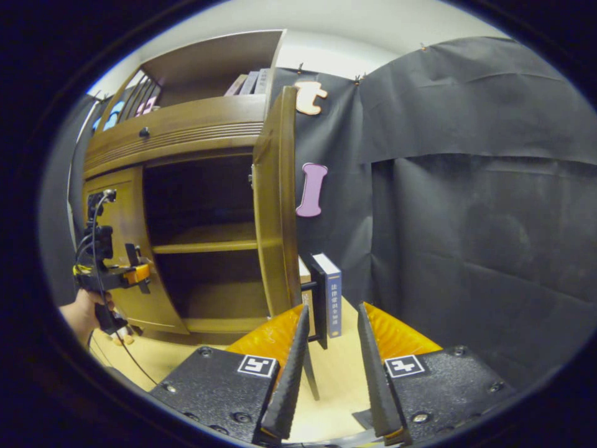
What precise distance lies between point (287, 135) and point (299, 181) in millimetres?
958

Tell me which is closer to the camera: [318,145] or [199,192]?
[199,192]

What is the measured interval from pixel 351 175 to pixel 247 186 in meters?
0.667

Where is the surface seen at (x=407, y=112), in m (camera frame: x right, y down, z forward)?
(0.425, -0.538, 0.615)

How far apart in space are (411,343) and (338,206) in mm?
1093

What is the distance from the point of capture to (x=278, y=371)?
6.2 centimetres

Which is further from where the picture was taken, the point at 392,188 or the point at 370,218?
the point at 370,218

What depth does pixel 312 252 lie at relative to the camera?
1.175 meters

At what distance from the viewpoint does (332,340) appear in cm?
55.4

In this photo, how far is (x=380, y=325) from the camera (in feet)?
0.314

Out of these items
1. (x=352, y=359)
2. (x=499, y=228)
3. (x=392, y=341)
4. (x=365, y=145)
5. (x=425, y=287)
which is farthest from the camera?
(x=365, y=145)

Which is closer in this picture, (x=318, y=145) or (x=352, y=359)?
(x=352, y=359)

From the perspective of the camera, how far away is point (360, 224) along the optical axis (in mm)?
1167

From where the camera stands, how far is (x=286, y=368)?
0.064m

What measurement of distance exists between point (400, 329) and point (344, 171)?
1.108 m

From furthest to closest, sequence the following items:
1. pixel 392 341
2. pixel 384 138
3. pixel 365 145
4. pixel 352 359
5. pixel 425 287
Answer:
pixel 365 145 → pixel 384 138 → pixel 425 287 → pixel 352 359 → pixel 392 341

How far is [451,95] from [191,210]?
1.025 m

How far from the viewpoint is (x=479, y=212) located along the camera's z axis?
41.0 centimetres

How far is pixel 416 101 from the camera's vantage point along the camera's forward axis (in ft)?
1.808

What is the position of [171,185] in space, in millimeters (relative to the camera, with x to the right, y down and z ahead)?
(-469, -158, 608)

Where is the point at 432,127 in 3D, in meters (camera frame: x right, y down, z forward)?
(0.453, -0.398, 0.511)

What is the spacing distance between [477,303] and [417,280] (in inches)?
11.54

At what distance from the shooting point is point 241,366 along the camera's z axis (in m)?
0.060
